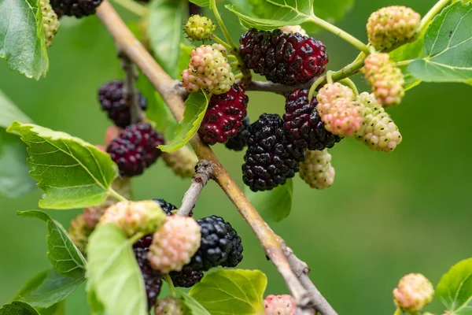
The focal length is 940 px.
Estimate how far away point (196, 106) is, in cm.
28.6
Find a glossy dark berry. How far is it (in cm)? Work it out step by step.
Pixel: (283, 56)
Opposite edges: (239, 46), (326, 63)
Span in pixels = √((326 - 239)² + (63 - 46)²) = 89 px
Real span ≈ 2.7 cm
Distance = focal length × real span / span in pixels = 940 × 2.7 / 89 = 28.5 cm
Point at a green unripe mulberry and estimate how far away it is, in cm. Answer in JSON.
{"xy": [199, 28], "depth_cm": 28.2}
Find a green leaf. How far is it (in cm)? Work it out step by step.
Pixel: (66, 168)
Opposite edges: (11, 125), (105, 198)
Span in pixels = √((105 - 11)² + (198 - 125)²) = 119 px
Real span ≈ 3.4 cm
Distance = focal length × real span / span in pixels = 940 × 3.4 / 119 = 26.9 cm
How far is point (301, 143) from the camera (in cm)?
28.0
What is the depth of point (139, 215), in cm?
24.2
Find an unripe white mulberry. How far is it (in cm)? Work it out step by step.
Pixel: (135, 216)
Opposite edges: (101, 216), (166, 217)
Span in pixels = √((166 - 101)² + (217 - 216)²) = 65 px
Real span ≈ 1.7 cm
Distance = focal length × real span / span in pixels = 940 × 1.7 / 65 = 24.6 cm
